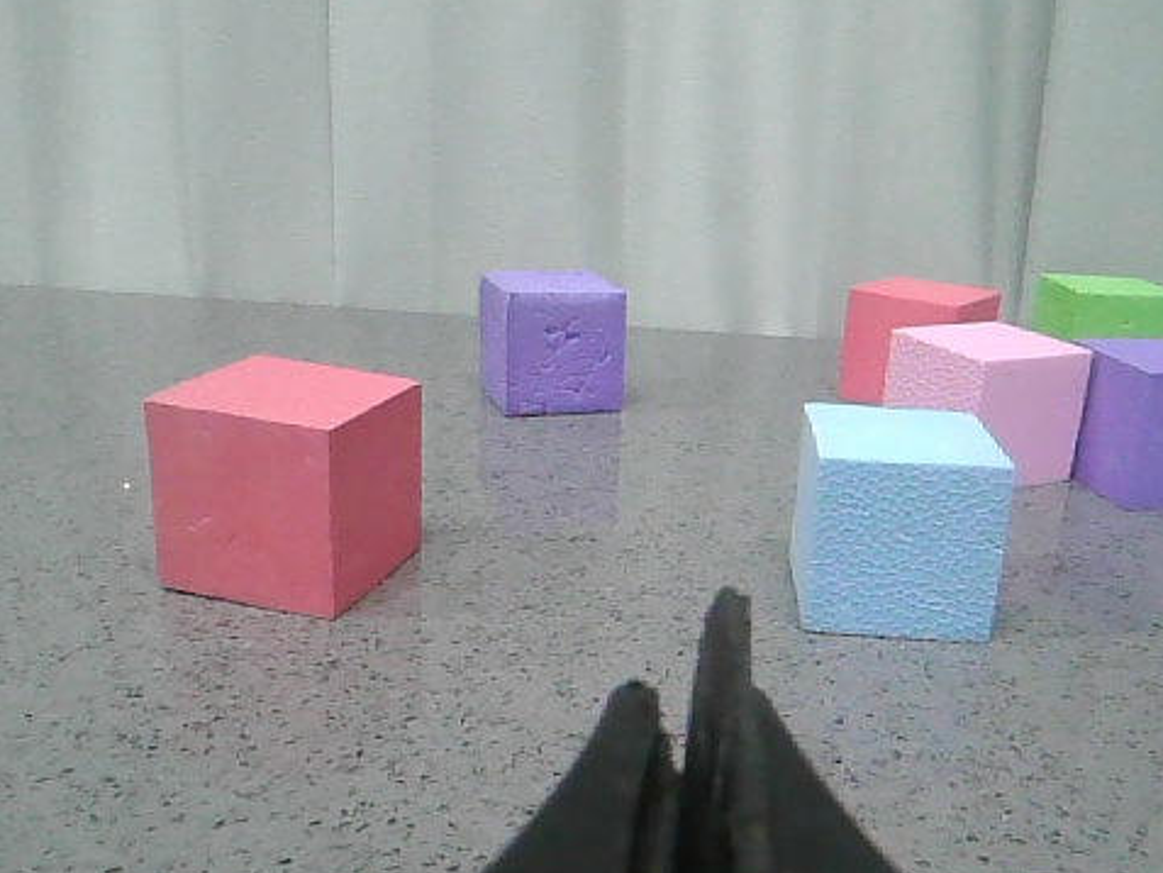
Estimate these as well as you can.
Query: Would a 5.4 inches slot accommodate the red cube widthwise? True or false?
Result: True
